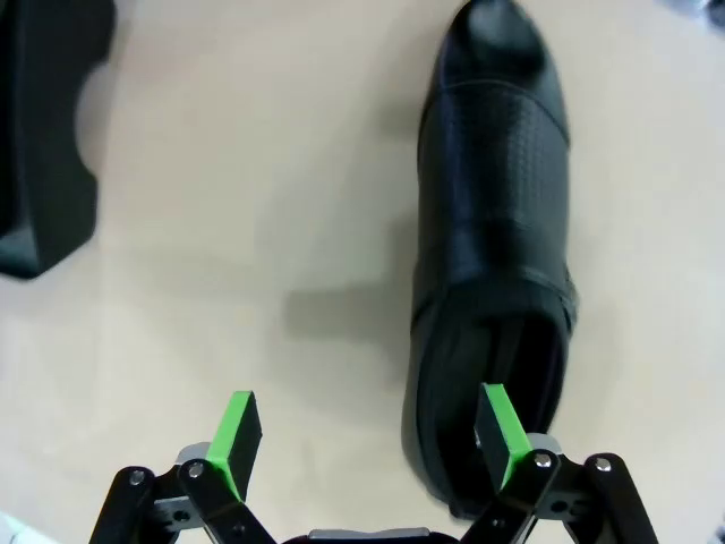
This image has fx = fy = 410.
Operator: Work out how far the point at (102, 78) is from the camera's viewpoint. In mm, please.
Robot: 213 millimeters
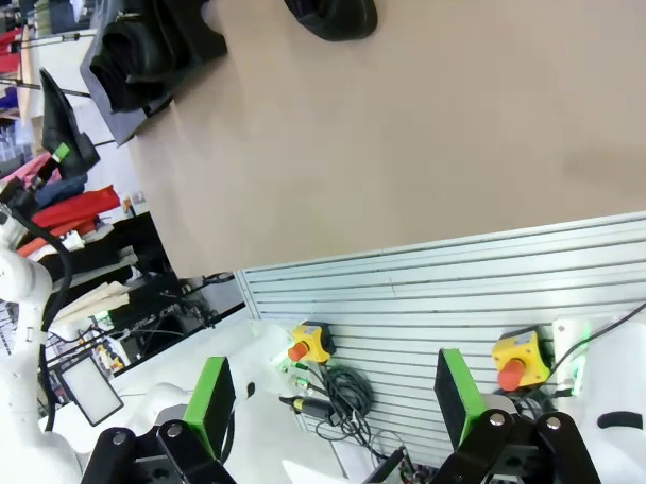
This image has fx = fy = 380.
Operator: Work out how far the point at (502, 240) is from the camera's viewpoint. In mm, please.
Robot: 544 millimeters
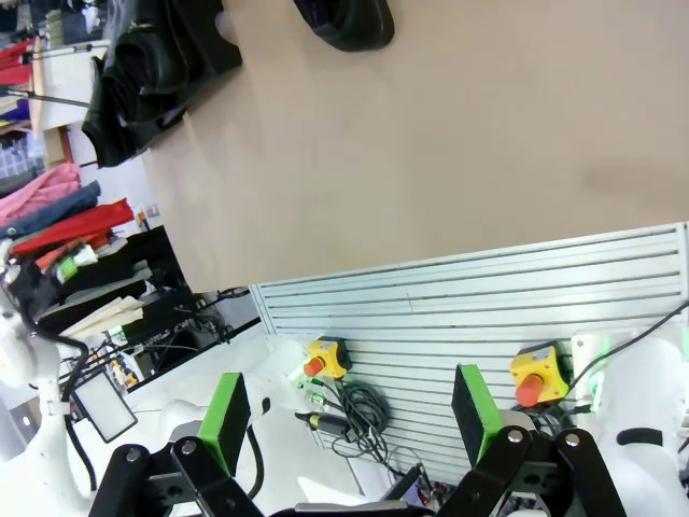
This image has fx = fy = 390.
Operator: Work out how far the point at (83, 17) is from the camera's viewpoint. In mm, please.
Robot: 2654 millimeters
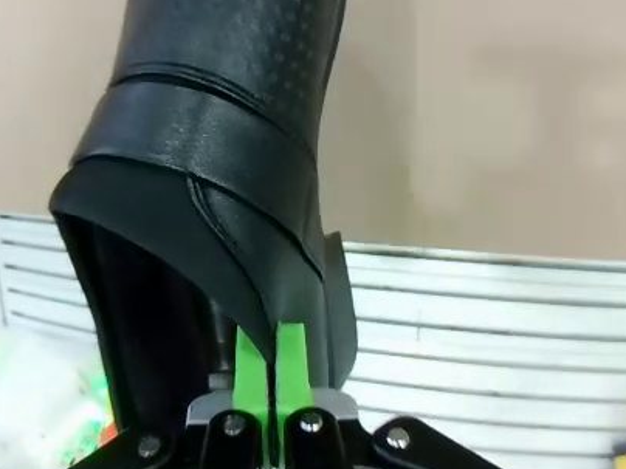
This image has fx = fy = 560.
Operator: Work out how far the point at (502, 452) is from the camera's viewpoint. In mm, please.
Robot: 478 millimeters
